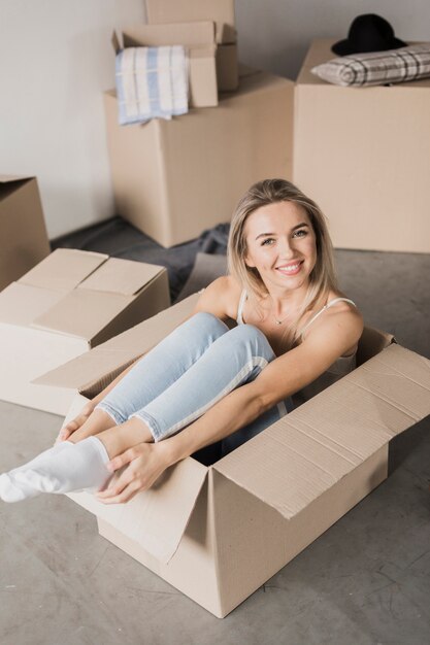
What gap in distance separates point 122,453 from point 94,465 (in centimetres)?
6

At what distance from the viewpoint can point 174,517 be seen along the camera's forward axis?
139 centimetres

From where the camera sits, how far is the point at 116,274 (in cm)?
228

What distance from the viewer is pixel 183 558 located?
155 centimetres

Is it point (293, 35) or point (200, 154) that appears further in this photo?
point (293, 35)

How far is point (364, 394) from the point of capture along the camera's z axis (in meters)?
1.48

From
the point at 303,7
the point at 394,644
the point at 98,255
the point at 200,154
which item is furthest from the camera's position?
the point at 303,7

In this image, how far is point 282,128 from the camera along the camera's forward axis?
2990 mm

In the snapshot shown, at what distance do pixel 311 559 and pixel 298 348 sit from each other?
46 centimetres

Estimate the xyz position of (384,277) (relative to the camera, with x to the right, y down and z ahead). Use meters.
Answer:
(0.57, -0.15, 2.69)

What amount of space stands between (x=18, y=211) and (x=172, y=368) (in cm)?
117

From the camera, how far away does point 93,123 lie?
297 centimetres

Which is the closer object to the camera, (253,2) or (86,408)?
(86,408)

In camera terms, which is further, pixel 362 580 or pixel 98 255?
pixel 98 255

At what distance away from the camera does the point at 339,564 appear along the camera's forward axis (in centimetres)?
164

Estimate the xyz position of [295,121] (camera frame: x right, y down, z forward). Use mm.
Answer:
(273, -684, 2688)

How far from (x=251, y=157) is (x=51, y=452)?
1.82m

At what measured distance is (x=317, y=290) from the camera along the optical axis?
1663 millimetres

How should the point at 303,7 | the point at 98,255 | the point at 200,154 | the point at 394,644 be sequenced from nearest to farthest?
the point at 394,644, the point at 98,255, the point at 200,154, the point at 303,7

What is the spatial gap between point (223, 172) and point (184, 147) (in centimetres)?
21

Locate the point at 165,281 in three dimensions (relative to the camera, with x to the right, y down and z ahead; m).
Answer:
(-0.15, -0.12, 2.32)

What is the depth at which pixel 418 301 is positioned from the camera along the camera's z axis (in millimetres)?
2539

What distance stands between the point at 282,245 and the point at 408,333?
35.5 inches
